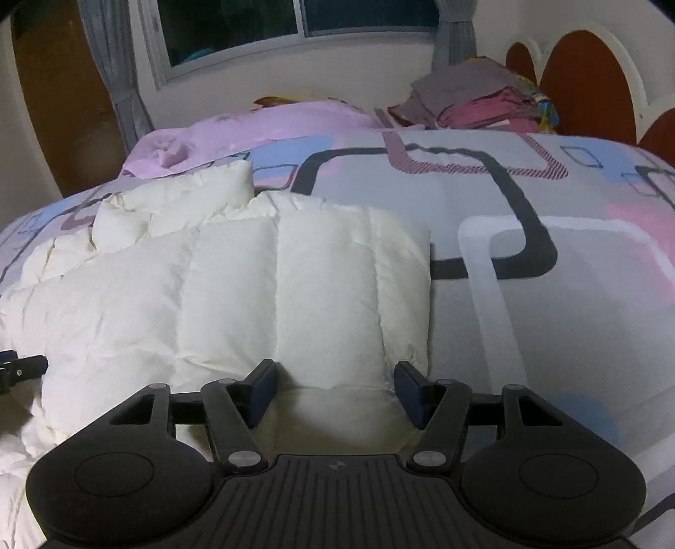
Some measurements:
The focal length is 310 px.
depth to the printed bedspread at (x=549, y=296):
20 cm
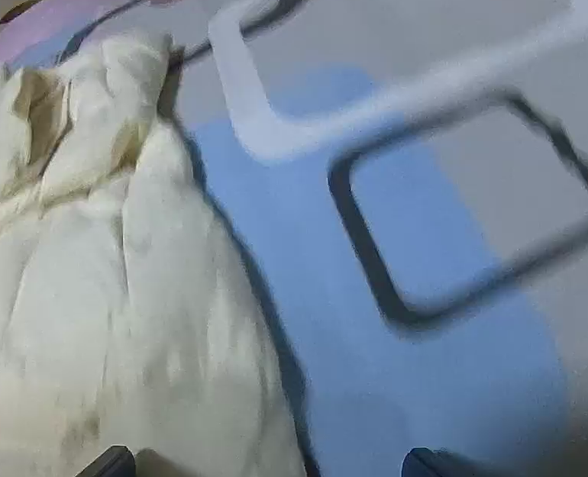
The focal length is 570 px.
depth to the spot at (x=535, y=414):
17 cm
